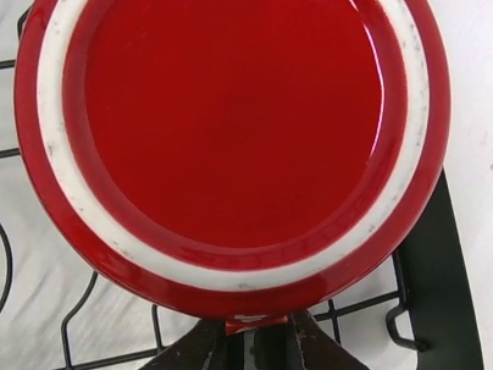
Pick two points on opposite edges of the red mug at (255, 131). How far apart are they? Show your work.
Real span: about 7.7 cm
Opposite edges: (18, 131), (447, 131)
Apparent span = 447 - 18 = 429 px
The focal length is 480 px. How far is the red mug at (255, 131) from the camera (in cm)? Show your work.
Depth = focal length * real span / apparent span = 480 * 7.7 / 429 = 8.6 cm
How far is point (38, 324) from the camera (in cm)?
20.3
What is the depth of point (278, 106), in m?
0.090
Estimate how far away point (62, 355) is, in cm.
20.2
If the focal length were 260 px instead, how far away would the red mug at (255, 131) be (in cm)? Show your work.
Depth = focal length * real span / apparent span = 260 * 7.7 / 429 = 4.7 cm
